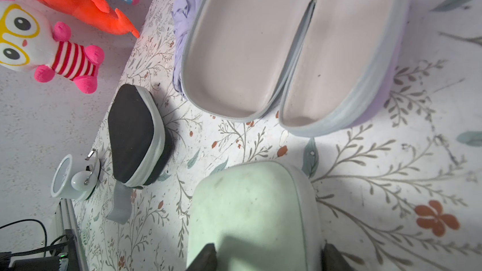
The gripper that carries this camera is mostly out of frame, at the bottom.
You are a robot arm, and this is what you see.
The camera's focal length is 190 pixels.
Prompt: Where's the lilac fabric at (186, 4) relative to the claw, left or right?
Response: left

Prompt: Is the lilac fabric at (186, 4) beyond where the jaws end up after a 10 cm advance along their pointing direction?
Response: Yes

